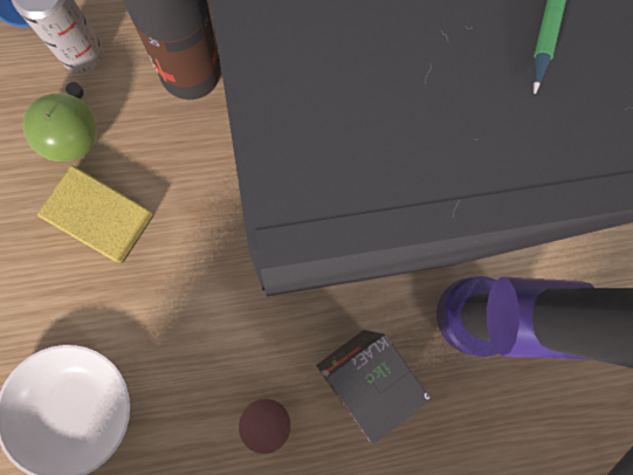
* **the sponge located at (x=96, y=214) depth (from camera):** 62 cm
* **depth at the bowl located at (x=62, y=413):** 61 cm
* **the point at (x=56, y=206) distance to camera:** 61 cm
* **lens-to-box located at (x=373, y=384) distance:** 53 cm
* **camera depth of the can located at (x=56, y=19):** 55 cm
